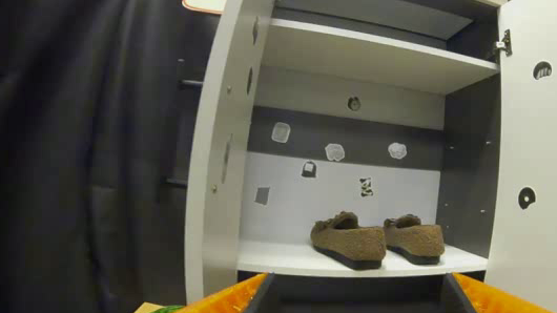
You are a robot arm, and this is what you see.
Query: farther from camera: the surface at (500, 298) than the surface at (332, 96)? Answer yes or no.
Result: No.
Query: farther from camera: the surface at (460, 39) than the surface at (232, 0)? Answer yes or no.
Result: Yes.
Query: Quick one: depth of the surface at (115, 161)? Measure in centimeters. No need to be exact.
Result: About 77cm.
Query: Camera distance of the surface at (128, 62)? Measure in centimeters. No need to be exact.
Result: About 79cm.
Query: Guess how far the surface at (156, 133) is from the lens. Measure in centimeters. No need to be exact.
Result: About 82cm.
